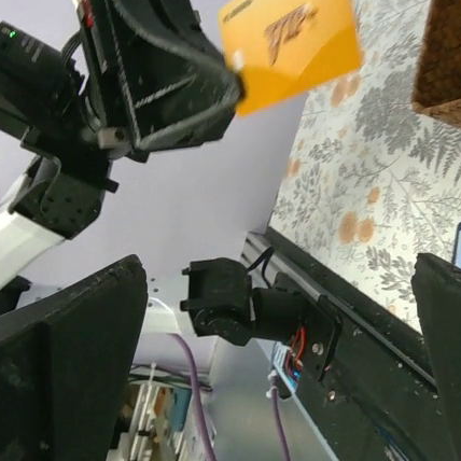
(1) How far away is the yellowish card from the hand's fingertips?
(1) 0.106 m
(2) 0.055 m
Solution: 1
